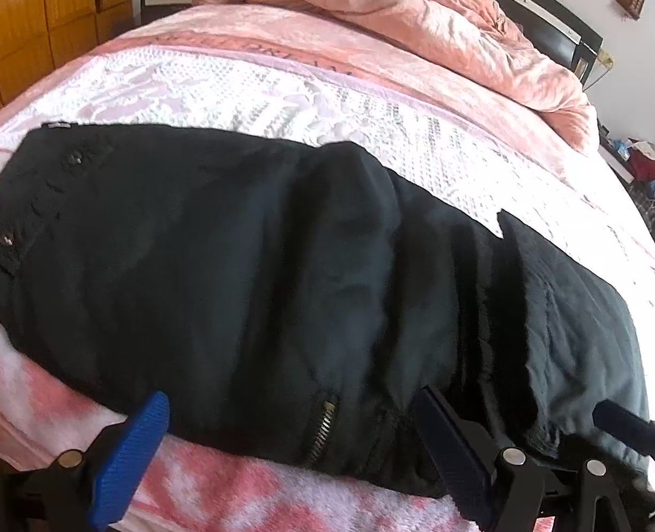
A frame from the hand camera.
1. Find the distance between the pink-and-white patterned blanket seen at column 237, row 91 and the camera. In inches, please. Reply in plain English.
The distance from the camera to the pink-and-white patterned blanket seen at column 237, row 91 is 15.0 inches.
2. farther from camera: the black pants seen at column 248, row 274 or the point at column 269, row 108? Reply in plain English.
Of the pair the black pants seen at column 248, row 274 and the point at column 269, row 108, the one farther out is the point at column 269, row 108.
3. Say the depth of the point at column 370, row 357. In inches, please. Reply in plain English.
The point at column 370, row 357 appears at a camera distance of 6.9 inches.
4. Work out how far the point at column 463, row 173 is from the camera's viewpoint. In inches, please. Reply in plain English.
The point at column 463, row 173 has a depth from the camera of 15.3 inches.
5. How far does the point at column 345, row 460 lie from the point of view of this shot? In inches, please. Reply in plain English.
The distance between the lens and the point at column 345, row 460 is 5.7 inches.
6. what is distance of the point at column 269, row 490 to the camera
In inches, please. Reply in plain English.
By my estimate, the point at column 269, row 490 is 5.7 inches from the camera.
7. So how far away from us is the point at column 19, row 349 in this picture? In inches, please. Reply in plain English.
By my estimate, the point at column 19, row 349 is 5.3 inches from the camera.
